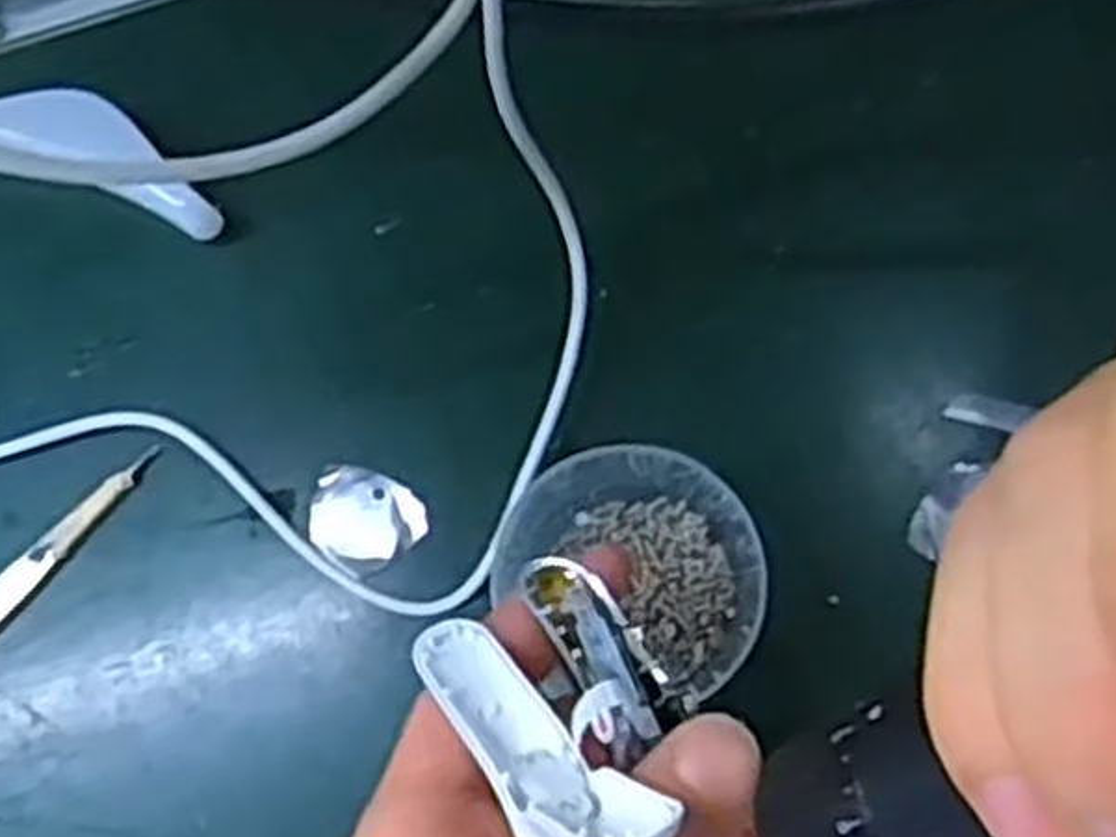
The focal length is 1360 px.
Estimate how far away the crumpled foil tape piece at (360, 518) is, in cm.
37.6
